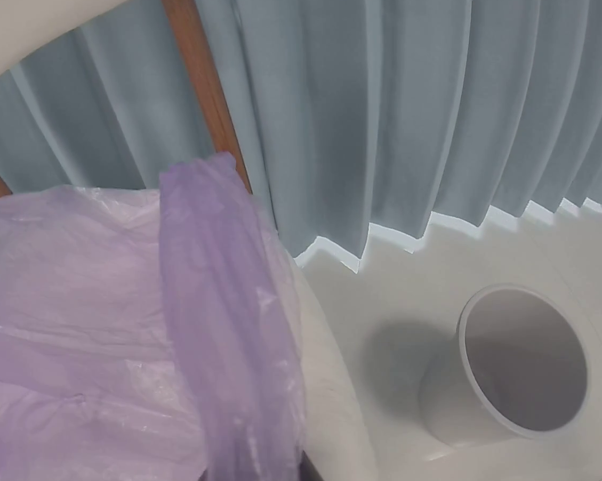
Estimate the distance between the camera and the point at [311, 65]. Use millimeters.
496
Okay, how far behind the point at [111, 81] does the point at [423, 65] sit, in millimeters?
135
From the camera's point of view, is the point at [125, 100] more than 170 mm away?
yes
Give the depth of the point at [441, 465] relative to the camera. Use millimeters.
387
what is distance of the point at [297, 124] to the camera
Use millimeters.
518
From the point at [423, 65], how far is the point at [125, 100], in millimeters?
549
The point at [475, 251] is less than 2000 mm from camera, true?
yes
